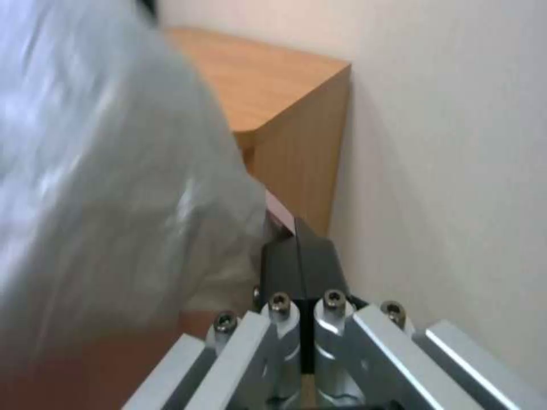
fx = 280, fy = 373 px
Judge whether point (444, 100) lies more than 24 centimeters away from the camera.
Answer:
yes
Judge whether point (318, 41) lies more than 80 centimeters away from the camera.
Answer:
no
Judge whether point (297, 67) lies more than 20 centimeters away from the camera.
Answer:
yes
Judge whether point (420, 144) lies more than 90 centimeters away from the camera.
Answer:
no
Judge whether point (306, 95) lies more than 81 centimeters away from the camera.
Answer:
no
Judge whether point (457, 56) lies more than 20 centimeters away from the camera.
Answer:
yes
